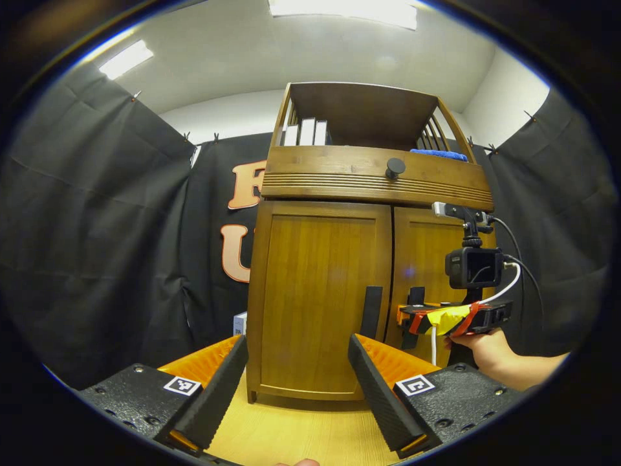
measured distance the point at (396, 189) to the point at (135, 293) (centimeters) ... 110
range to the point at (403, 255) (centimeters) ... 39
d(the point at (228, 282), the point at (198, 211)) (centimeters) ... 48
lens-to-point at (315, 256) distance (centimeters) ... 40
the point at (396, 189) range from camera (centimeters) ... 41
